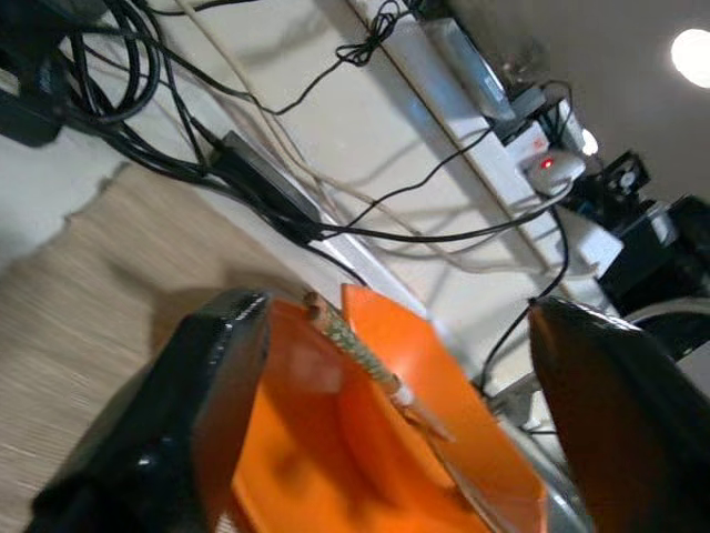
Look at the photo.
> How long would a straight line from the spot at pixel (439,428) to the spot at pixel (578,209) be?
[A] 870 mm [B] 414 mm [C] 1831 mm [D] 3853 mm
[B] 414 mm
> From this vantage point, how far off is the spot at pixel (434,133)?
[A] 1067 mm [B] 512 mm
[B] 512 mm
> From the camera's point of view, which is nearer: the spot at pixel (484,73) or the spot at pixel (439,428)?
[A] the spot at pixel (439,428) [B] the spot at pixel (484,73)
[A] the spot at pixel (439,428)
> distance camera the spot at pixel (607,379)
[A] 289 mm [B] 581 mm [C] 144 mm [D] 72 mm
[D] 72 mm
